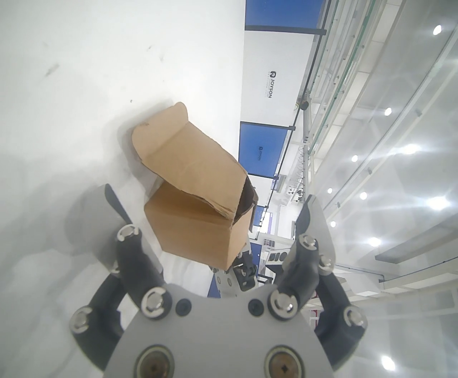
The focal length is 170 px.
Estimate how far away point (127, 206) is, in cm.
13.1
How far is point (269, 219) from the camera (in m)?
6.648
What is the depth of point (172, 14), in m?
0.134
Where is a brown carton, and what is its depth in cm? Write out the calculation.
Location: (201, 213)
Edge pixels: (155, 114), (231, 263)
Apparent size = sqrt((231 - 155)^2 + (263 - 114)^2) = 167 px
Actual size ≈ 14.9 cm
Distance from the camera = focal length * actual size / apparent size = 170 * 14.9 / 167 = 15.2 cm
